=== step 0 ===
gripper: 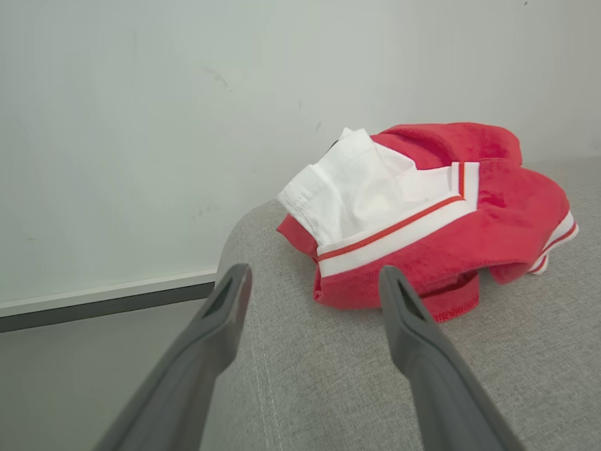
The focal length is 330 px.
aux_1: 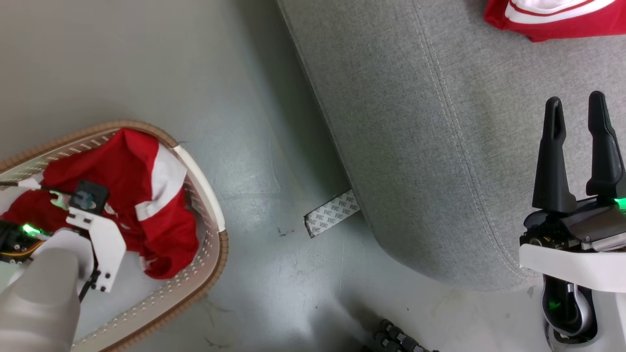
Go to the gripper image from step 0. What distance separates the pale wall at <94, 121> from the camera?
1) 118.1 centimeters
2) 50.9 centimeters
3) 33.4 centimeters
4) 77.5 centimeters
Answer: 2
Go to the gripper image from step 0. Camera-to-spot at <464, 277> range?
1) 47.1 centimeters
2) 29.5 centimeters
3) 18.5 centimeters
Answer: 3
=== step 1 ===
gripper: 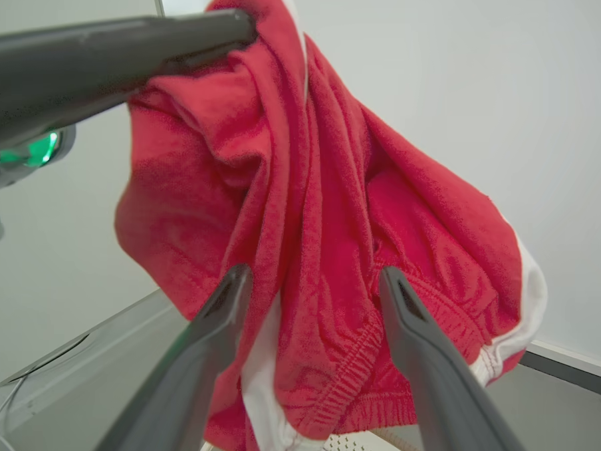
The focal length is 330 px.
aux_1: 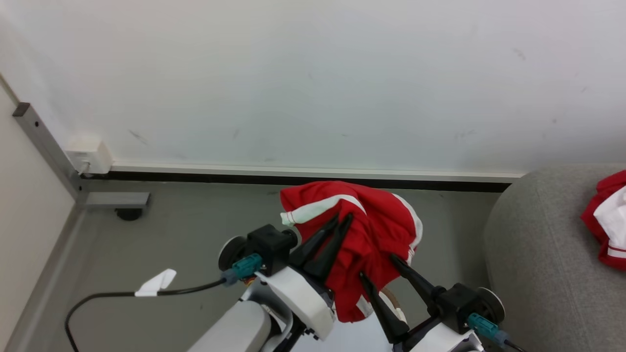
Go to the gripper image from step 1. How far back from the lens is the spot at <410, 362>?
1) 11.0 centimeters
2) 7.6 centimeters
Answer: 2
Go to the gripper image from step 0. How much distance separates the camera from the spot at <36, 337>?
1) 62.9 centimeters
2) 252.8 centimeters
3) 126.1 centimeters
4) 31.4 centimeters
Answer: 1
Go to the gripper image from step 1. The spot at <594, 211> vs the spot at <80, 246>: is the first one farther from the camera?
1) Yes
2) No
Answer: 2
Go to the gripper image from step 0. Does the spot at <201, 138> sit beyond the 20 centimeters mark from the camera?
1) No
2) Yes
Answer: 2
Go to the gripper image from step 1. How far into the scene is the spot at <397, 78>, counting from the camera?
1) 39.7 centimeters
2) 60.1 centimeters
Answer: 2
